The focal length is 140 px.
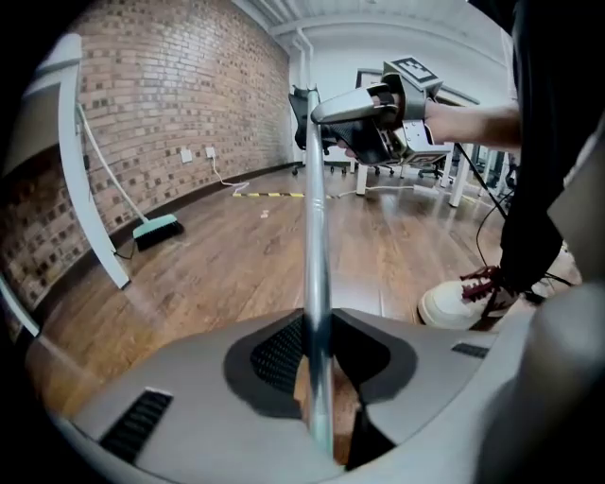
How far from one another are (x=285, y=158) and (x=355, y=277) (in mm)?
2639

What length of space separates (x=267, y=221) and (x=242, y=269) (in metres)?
0.281

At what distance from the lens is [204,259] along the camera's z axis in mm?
380

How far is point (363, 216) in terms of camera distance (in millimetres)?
585

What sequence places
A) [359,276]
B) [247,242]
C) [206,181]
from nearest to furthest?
[359,276], [247,242], [206,181]

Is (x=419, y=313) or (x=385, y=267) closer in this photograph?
(x=419, y=313)

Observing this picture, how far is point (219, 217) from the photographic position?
0.653 m

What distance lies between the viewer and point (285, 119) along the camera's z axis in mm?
2061

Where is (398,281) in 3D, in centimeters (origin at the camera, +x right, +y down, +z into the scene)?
(20.4, 9.6, 28.8)

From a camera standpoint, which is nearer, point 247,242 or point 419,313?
point 419,313

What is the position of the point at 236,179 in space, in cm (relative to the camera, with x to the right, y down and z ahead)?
(-79.2, -65.9, 139.5)

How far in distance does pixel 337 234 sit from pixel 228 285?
1.153 ft

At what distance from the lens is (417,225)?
503 millimetres

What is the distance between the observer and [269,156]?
1905 millimetres

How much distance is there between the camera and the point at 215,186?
115.2 centimetres

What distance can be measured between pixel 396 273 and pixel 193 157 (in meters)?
1.482

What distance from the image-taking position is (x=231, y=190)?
1185mm
